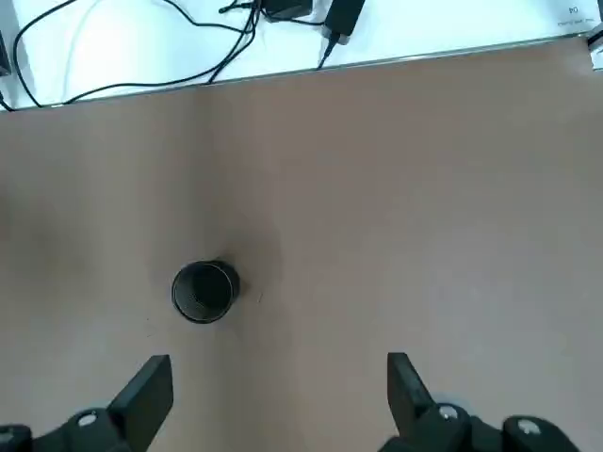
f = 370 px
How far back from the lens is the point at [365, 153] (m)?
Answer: I'd estimate 0.635 meters.
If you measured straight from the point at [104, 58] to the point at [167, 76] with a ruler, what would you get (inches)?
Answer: Looks like 4.6 inches.
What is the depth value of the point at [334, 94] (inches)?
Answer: That's 25.2 inches.
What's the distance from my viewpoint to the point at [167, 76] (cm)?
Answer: 64.1 centimeters from the camera.
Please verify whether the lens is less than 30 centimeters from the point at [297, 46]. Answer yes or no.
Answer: no
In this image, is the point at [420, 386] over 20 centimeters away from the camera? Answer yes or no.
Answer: no
